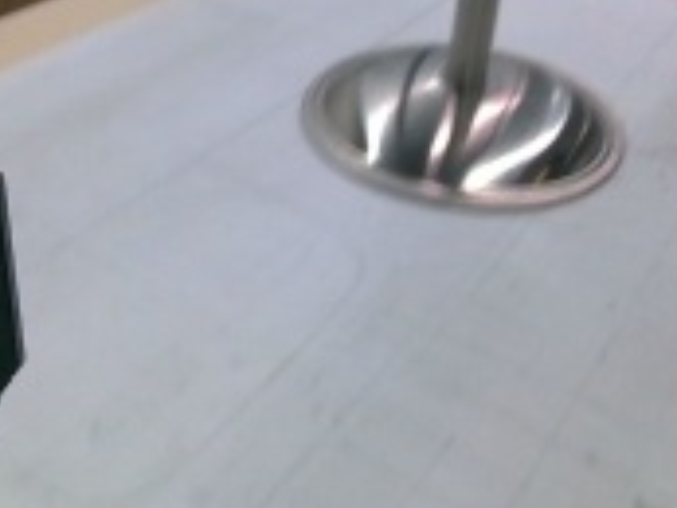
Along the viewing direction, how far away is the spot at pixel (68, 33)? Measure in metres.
0.461m

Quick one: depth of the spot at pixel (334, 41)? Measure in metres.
0.462m

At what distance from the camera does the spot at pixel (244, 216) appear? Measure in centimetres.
33.6cm

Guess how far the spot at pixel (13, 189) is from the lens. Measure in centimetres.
34.2cm

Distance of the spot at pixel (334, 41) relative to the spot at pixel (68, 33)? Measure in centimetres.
14.9cm

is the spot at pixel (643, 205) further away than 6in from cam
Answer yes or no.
yes

